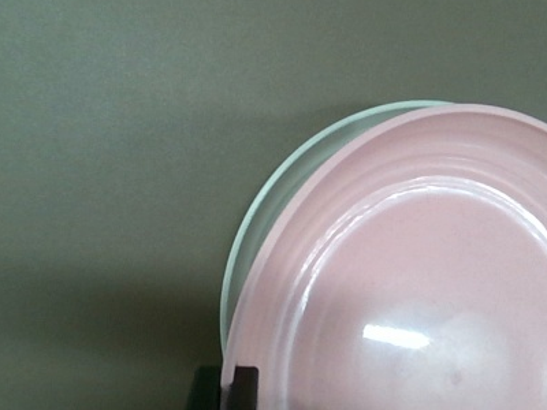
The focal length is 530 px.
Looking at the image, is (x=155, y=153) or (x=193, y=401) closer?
(x=193, y=401)

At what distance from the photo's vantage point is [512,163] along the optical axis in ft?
0.58

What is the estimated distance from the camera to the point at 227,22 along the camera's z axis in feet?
0.82

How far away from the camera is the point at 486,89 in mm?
280

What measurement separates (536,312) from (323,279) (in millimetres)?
81

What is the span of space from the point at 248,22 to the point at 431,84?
0.10 metres

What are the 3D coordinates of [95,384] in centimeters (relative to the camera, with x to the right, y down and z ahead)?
(-8.3, 8.4, 24.5)

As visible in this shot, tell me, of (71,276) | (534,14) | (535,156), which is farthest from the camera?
(534,14)

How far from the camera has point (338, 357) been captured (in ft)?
0.56

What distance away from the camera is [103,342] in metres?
0.24

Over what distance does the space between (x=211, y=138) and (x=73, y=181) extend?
0.217 feet

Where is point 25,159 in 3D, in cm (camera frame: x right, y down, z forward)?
(-11.1, -2.1, 23.4)

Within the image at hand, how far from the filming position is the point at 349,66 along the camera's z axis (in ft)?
0.86

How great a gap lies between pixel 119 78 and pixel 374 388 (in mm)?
171

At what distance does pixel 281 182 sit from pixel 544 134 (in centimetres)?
9.8

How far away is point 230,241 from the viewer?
25.5 cm

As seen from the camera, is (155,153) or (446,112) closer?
(446,112)

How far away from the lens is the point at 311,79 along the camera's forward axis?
0.852 feet

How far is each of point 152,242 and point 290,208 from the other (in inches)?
4.42

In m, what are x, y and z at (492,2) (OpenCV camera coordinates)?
(0.115, -0.107, 0.279)

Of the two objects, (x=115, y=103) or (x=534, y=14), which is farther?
(x=534, y=14)

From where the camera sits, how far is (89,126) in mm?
239

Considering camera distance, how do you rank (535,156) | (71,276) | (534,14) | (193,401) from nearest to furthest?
(193,401)
(535,156)
(71,276)
(534,14)
